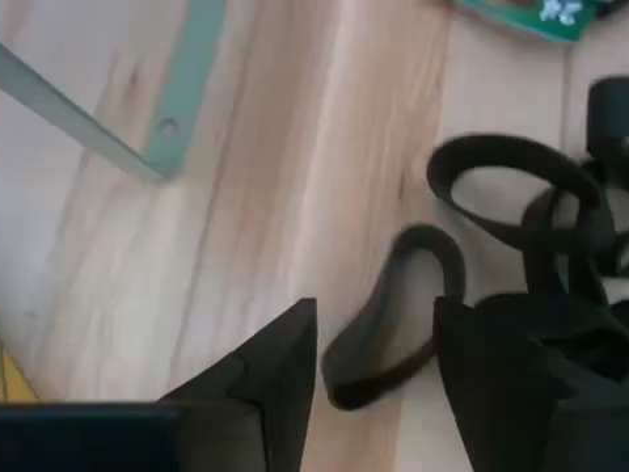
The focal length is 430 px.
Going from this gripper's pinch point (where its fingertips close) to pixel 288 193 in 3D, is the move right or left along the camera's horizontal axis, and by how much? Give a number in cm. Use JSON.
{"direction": "left", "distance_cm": 2.6}

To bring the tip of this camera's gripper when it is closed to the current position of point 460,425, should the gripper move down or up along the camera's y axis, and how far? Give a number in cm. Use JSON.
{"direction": "down", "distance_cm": 1.9}

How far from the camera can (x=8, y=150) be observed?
0.170 m

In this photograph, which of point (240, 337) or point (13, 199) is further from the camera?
point (13, 199)

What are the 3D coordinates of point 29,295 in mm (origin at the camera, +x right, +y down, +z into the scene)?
(-100, 21, 154)

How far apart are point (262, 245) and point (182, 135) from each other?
0.054 meters

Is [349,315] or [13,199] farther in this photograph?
[13,199]

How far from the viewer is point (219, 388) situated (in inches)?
2.44

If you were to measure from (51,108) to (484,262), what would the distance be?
0.428ft

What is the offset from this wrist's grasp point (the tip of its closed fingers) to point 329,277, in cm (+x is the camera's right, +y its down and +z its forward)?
(-1.2, -0.6, 3.6)

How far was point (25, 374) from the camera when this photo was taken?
0.482ft

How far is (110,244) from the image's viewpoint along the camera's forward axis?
0.511 ft

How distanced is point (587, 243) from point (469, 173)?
0.166ft

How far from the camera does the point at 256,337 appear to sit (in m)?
0.081

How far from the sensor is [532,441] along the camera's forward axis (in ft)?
0.196

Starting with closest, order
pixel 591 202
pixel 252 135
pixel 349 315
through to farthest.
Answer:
pixel 591 202 < pixel 349 315 < pixel 252 135

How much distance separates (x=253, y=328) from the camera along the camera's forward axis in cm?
14.3

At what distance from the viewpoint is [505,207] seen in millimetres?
144

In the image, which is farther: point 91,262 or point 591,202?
point 91,262

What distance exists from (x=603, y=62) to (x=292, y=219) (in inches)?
5.17

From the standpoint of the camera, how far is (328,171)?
0.154 metres

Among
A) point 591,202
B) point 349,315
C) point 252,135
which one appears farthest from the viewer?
point 252,135

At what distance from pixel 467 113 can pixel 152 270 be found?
127 mm

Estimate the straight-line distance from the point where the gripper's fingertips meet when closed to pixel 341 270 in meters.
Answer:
0.038

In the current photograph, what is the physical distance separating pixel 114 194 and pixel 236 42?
0.076 meters

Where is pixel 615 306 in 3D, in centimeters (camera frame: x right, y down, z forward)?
(8.7, 2.0, 11.6)

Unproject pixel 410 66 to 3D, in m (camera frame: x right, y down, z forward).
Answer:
(0.037, -0.065, 0.161)
